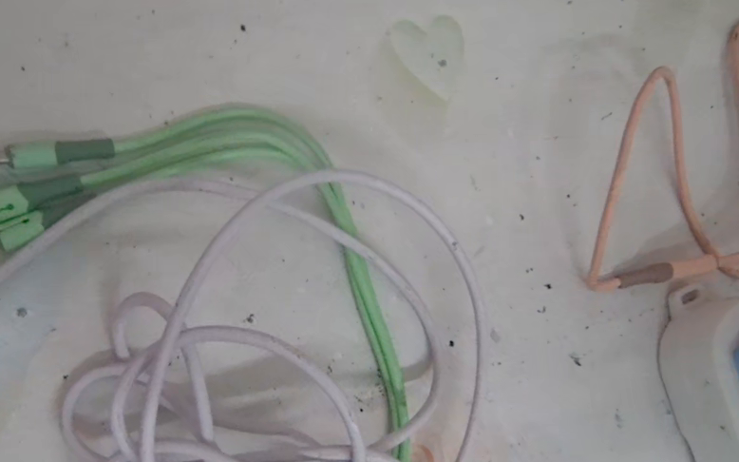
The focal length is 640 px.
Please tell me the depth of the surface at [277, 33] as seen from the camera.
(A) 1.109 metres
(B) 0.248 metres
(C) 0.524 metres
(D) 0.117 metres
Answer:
B
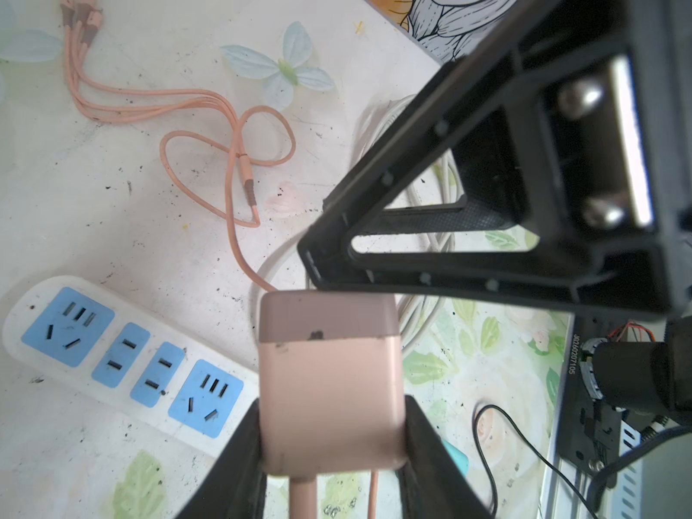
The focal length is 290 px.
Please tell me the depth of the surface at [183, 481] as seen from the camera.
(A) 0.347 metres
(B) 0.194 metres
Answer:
B
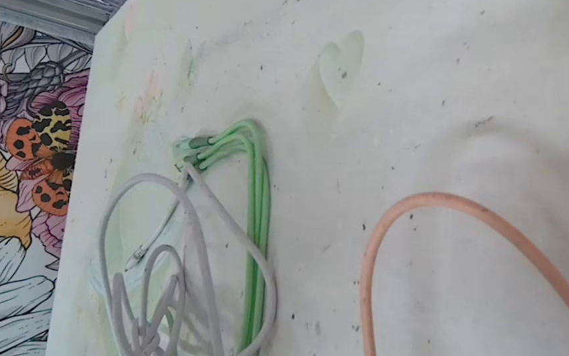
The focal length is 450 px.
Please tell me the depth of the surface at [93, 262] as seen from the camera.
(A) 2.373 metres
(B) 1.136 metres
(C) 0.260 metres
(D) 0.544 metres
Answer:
D
